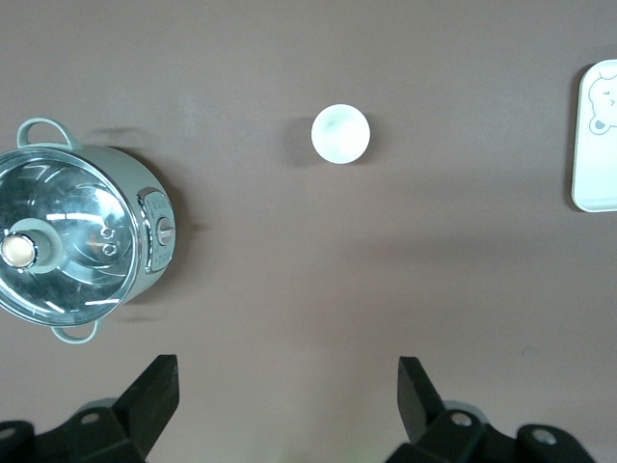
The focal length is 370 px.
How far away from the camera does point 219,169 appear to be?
1.947 ft

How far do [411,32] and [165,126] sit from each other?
39.8 centimetres

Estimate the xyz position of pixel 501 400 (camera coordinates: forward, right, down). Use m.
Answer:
(0.660, 0.339, 0.294)

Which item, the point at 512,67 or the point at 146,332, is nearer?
the point at 512,67

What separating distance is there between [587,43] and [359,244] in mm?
443

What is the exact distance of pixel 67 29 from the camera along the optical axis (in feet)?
1.829

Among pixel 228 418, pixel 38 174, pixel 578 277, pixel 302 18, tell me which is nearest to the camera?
pixel 38 174

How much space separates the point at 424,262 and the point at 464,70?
29.9 cm

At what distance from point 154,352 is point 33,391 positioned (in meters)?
0.251

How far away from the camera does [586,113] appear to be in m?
0.555

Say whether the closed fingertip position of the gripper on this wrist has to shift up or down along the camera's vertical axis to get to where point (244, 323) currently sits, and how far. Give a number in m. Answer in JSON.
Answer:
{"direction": "down", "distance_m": 0.090}

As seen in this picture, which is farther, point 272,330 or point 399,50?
point 272,330

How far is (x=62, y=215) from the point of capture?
20.52 inches

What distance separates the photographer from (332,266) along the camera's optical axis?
0.620m

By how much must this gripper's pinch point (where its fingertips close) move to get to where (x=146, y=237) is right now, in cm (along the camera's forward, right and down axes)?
(33.3, -21.1, -5.9)

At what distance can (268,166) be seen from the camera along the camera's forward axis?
23.24 inches

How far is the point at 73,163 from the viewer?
1.551 ft

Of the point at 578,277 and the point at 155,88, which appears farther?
the point at 578,277

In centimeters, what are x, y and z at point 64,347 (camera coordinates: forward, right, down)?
(66.8, -44.6, 20.2)

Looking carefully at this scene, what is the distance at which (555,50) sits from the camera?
1.781 feet

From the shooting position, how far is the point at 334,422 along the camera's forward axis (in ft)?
2.231

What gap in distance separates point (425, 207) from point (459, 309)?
184 millimetres

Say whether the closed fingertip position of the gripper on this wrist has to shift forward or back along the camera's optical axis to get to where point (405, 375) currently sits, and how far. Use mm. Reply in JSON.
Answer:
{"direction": "back", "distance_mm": 27}

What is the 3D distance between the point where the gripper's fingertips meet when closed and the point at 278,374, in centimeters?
53.5

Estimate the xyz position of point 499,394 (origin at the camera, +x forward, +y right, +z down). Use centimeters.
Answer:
(65.8, 33.4, 28.3)

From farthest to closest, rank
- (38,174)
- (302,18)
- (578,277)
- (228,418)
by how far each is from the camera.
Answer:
(228,418), (578,277), (302,18), (38,174)

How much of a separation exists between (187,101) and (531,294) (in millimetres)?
638
